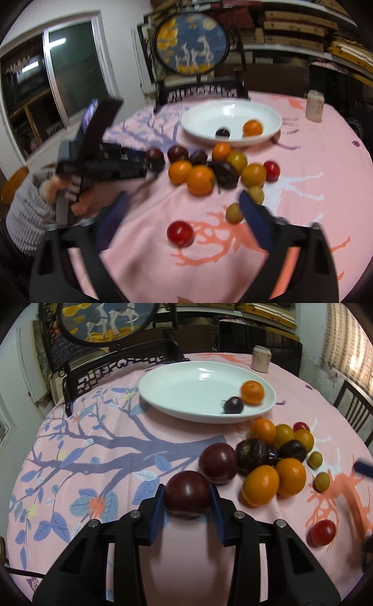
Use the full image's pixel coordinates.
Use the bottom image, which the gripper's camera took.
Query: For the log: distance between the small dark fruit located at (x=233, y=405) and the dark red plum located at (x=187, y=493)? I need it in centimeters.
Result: 14 centimeters
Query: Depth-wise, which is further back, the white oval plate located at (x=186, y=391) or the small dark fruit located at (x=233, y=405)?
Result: the white oval plate
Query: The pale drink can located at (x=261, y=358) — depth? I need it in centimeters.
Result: 35 centimeters
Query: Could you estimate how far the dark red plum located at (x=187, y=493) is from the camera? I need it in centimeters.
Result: 10 centimeters
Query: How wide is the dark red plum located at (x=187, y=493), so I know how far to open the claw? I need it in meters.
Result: 0.04 meters
